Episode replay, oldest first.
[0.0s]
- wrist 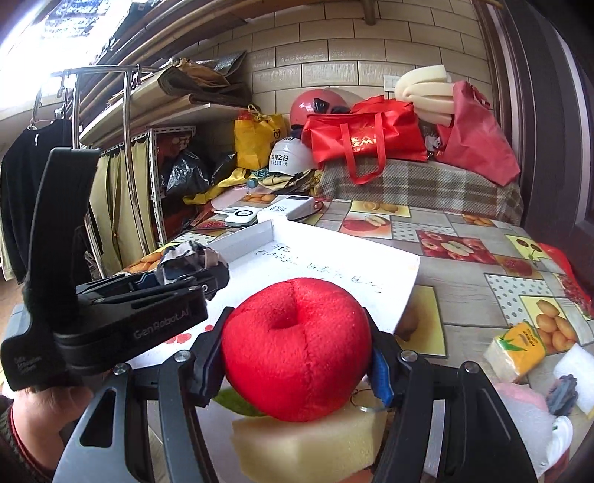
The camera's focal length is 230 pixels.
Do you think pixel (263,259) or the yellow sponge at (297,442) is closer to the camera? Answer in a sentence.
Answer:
The yellow sponge at (297,442) is closer to the camera.
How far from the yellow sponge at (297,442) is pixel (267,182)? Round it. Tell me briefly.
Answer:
0.86 m
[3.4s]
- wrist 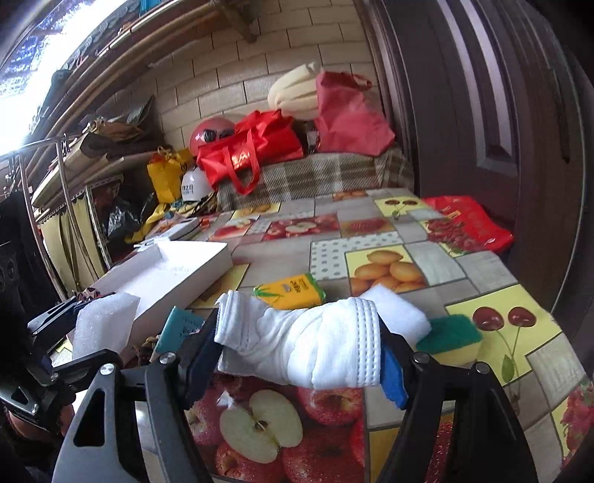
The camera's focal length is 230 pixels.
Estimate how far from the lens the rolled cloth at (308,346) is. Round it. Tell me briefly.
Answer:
Estimated at 0.09 m.
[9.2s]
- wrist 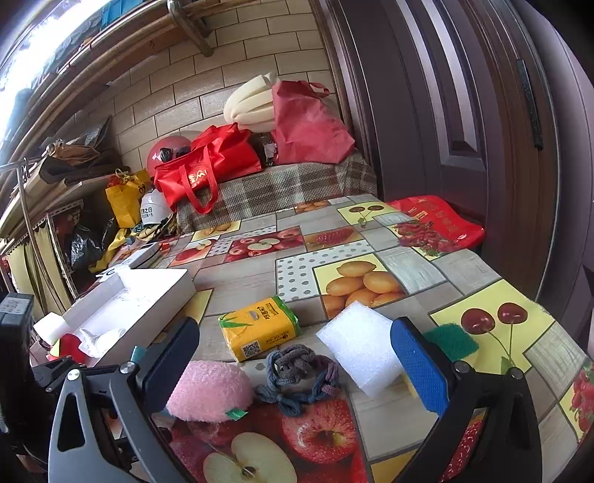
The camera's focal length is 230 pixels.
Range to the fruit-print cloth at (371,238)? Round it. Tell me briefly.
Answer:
Close to 0.39 m.
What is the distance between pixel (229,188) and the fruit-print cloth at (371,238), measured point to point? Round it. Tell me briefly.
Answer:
About 0.55 m, straight-line.
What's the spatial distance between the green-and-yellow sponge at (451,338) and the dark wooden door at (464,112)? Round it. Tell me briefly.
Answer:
Around 0.62 m.
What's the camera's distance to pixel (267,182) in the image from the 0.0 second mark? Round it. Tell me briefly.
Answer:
About 0.86 m.
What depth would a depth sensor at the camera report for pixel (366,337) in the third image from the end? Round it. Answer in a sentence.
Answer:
That's 0.08 m.
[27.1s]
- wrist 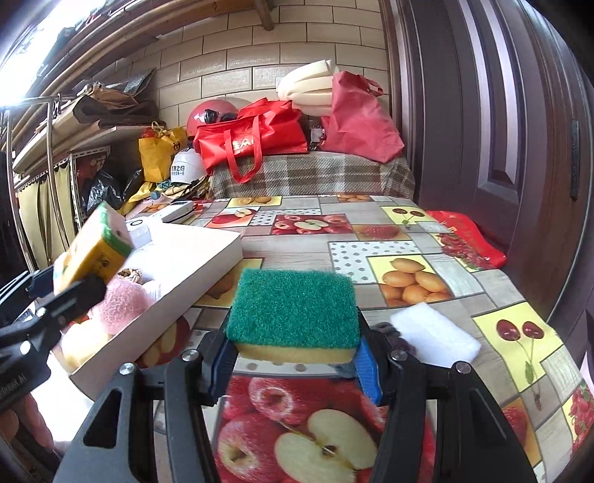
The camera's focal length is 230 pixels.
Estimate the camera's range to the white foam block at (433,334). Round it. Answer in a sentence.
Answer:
I'd estimate 0.17 m.
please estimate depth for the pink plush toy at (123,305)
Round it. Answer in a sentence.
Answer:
Its depth is about 0.16 m.
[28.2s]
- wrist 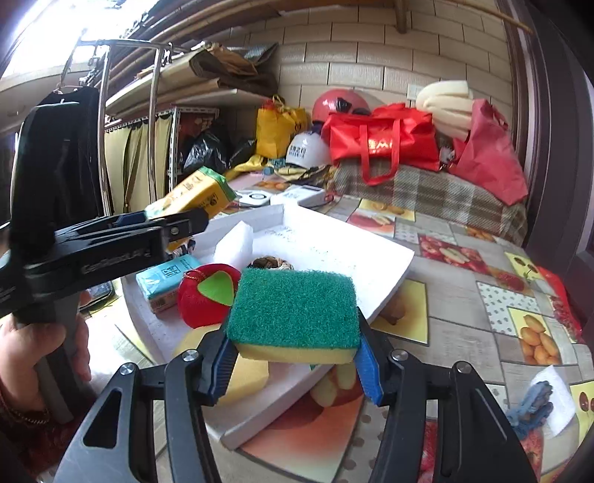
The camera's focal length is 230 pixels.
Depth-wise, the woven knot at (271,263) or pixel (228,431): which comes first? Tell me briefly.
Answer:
Pixel (228,431), I think.
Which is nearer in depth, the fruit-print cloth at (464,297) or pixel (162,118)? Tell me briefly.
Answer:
the fruit-print cloth at (464,297)
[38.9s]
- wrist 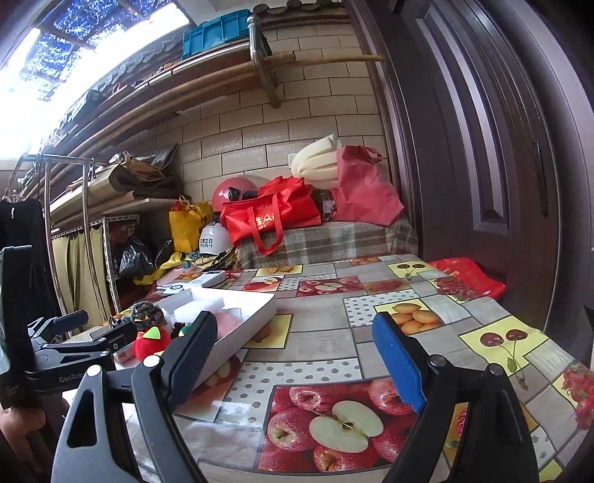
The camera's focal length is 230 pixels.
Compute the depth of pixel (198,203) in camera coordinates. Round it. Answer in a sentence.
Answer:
It's about 1.18 m away.
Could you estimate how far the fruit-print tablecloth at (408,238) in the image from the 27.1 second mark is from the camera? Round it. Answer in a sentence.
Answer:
Its depth is about 0.39 m.
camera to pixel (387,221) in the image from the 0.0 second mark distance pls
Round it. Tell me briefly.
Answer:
Close to 0.47 m.
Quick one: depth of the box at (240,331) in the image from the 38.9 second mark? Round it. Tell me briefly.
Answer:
0.33 m.
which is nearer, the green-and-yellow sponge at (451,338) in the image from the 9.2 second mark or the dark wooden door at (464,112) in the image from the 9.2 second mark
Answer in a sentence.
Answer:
The green-and-yellow sponge sits closer.
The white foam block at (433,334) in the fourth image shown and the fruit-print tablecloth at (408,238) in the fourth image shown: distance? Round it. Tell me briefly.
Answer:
Best guess: 0.26 m.
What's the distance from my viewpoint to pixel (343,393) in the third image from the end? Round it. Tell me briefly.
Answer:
0.15 m, roughly.
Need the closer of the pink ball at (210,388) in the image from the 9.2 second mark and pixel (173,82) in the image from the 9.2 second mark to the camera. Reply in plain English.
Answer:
The pink ball at (210,388) in the image from the 9.2 second mark, it seems.
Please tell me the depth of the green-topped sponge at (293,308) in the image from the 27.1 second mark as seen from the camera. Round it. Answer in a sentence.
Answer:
I'd estimate 0.10 m.
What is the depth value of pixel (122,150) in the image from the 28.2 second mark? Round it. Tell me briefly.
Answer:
Roughly 1.05 m from the viewpoint.
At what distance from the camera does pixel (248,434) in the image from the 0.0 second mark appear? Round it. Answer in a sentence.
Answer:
It's roughly 0.12 m from the lens.
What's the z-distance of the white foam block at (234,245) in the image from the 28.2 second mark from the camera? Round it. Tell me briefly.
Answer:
Approximately 0.25 m.
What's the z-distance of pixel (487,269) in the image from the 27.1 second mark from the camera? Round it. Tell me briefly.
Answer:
0.27 m.
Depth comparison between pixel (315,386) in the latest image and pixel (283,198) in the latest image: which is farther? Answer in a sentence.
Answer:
Pixel (283,198) in the latest image is further.
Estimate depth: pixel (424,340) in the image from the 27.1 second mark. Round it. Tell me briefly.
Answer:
Roughly 0.16 m.
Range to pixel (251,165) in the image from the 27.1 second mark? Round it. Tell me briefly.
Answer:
Roughly 0.73 m from the viewpoint.
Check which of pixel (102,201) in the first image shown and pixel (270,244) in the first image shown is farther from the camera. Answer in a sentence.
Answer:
Pixel (102,201) in the first image shown is deeper.
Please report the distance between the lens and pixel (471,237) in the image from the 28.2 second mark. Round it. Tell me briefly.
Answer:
Somewhere near 0.46 m.
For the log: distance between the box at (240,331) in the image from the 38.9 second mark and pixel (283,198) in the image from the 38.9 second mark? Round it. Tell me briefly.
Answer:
Looks like 0.64 m.
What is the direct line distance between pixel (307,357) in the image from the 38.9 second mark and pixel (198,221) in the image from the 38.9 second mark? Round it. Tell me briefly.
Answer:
About 0.99 m, straight-line.
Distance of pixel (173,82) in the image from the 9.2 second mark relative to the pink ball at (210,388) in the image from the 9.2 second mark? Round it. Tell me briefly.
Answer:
1.33 m or so.
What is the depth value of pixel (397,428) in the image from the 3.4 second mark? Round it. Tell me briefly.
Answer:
Somewhere near 0.11 m.
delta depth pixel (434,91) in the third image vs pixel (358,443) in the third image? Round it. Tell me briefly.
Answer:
0.37 m.
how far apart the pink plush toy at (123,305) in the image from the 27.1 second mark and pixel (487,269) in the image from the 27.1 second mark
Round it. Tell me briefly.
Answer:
Roughly 0.48 m in a straight line.
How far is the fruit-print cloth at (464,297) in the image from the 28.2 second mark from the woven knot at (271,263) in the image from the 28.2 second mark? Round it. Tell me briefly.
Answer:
roughly 0.27 m
